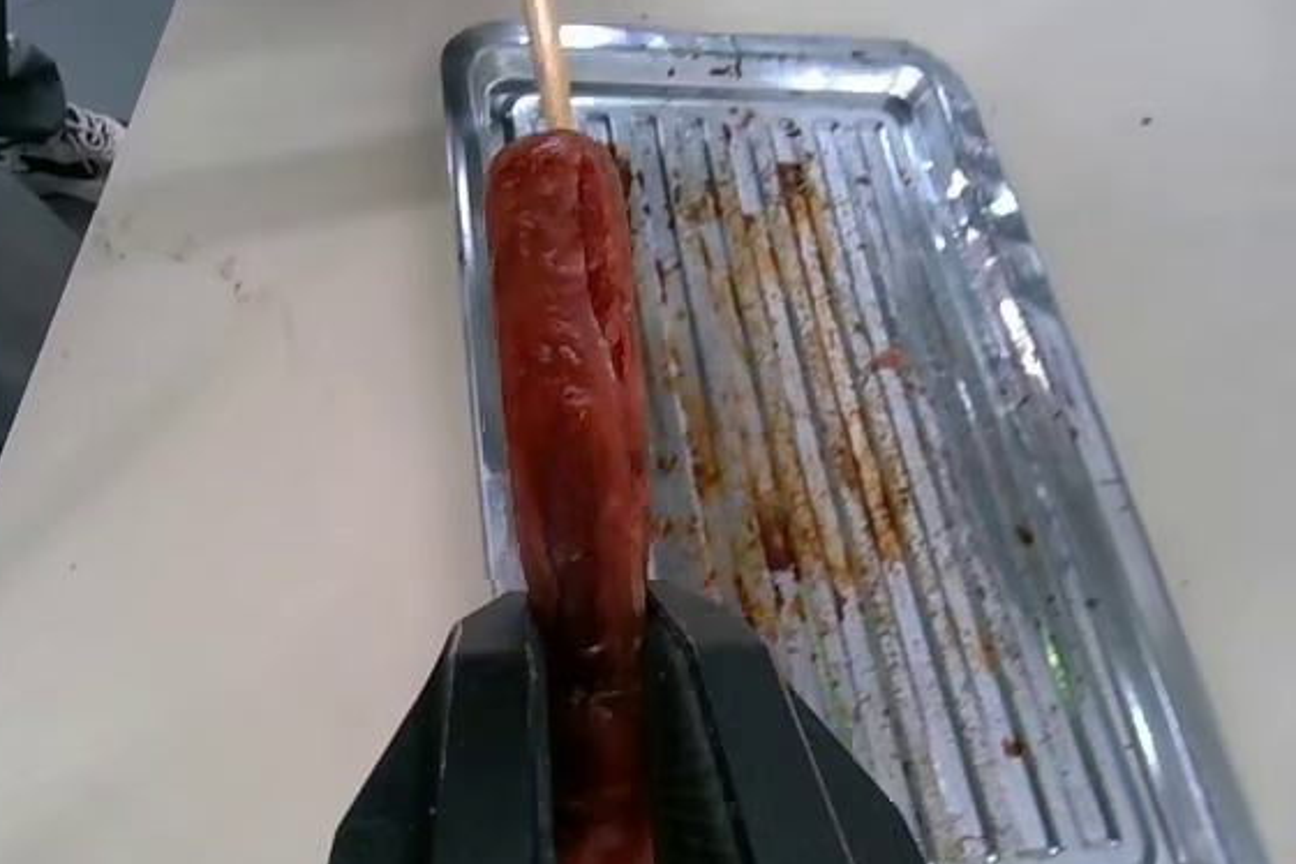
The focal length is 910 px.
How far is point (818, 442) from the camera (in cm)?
20.9
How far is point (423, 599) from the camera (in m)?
0.184
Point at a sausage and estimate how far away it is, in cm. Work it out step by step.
Location: (569, 380)
Edge pixels: (521, 559), (645, 549)
Size in the image = √((645 − 521)² + (559 − 549)²) = 124 px
True size ≈ 1.2 cm
Distance = focal length × true size ÷ size in the image = 910 × 1.2 ÷ 124 = 8.8 cm
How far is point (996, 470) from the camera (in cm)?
20.8
